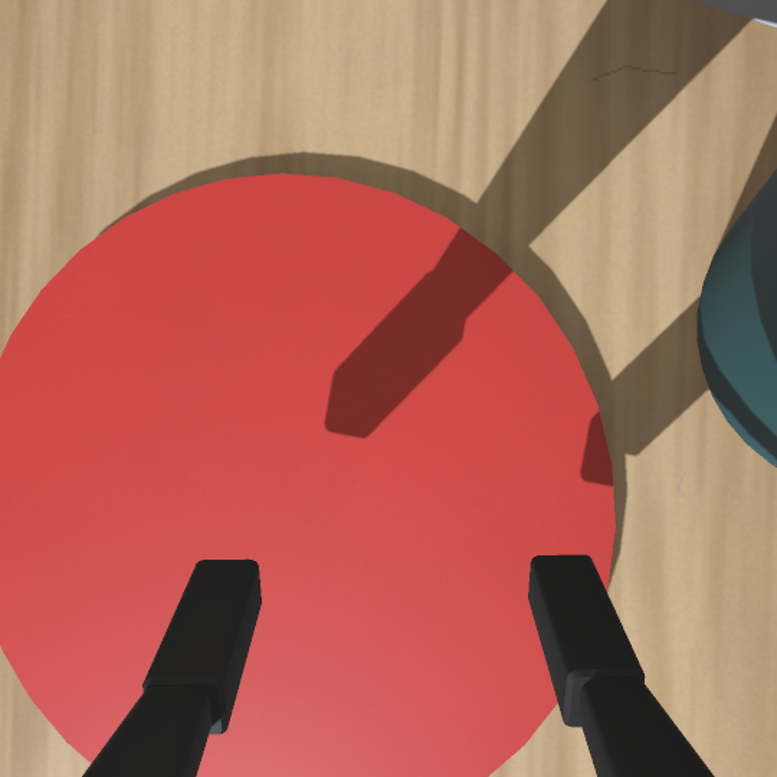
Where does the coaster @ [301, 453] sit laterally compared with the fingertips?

I'd say 0.015 m to the left.

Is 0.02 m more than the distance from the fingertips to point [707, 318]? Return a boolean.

False

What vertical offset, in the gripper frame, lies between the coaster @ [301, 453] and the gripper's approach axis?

Estimate: 0.007 m up.

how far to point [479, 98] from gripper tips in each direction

Head 0.014 m to the right, 0.059 m up and 0.042 m forward.

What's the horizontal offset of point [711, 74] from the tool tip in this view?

Looks like 0.048 m to the right.

